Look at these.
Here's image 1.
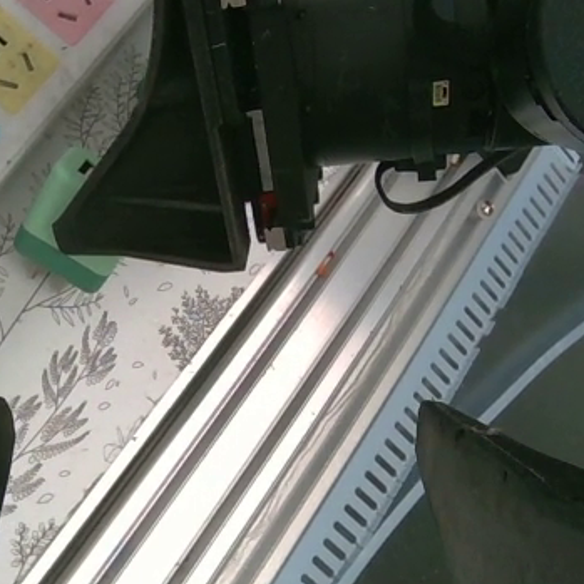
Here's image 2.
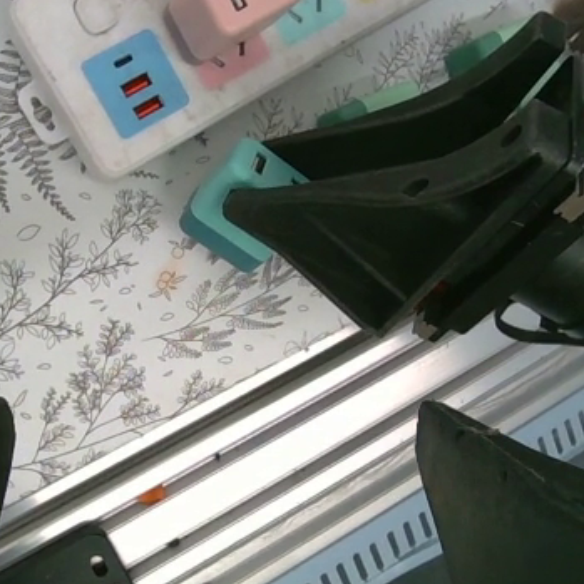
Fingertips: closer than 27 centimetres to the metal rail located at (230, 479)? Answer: yep
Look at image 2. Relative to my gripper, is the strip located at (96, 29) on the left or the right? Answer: Looks like left.
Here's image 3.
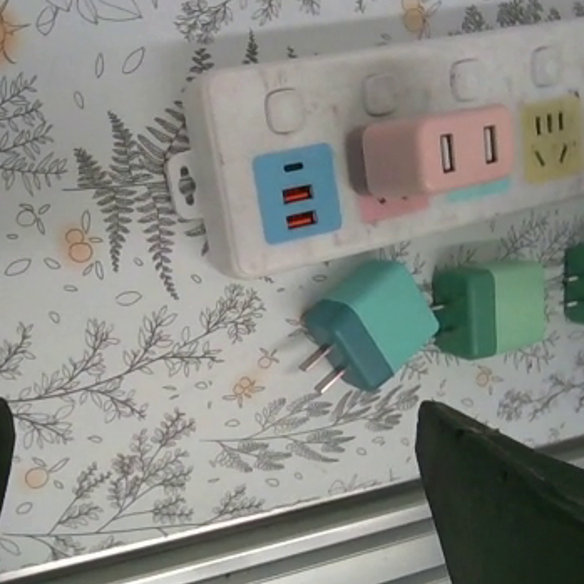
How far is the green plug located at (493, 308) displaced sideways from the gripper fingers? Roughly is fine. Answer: 13 centimetres right to line up with the green plug located at (493, 308).
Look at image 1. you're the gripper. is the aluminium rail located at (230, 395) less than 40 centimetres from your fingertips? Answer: yep
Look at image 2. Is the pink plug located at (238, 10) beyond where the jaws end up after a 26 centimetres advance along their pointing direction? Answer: nope
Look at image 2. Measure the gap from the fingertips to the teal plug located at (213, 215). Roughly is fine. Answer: 15 centimetres in a straight line.
